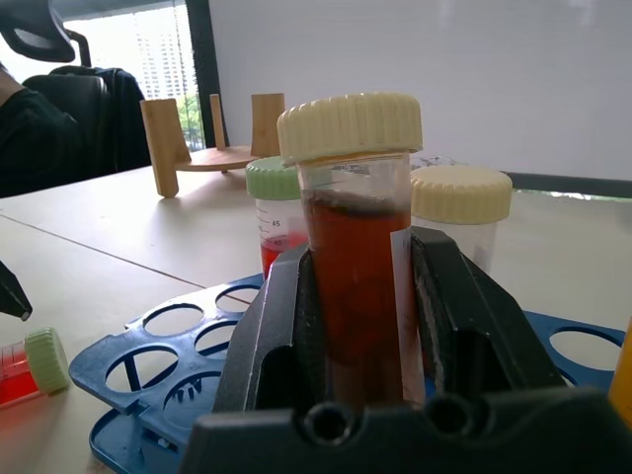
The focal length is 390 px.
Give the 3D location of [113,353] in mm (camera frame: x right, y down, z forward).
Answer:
(-83, 49, 162)

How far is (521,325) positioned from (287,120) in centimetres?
5.8

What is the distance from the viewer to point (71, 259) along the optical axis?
0.362 meters

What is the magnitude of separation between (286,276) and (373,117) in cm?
3.6

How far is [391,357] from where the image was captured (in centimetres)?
8.8

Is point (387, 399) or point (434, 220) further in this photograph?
point (434, 220)

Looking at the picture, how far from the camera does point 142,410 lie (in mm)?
127

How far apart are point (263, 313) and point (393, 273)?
29 mm

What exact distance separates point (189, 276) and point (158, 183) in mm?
283

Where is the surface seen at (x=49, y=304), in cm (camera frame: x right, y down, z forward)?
(-19.3, 5.0, 28.6)

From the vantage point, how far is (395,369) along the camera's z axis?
89 millimetres

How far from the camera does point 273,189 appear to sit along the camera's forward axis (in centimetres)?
16.8

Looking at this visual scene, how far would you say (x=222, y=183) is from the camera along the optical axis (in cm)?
62.9

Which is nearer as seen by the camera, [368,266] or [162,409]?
[368,266]

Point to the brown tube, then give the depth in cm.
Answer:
(357, 287), 8.3 cm

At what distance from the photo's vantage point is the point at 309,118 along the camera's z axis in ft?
0.250

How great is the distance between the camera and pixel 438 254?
8.0 cm

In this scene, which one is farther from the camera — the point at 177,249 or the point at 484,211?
the point at 177,249
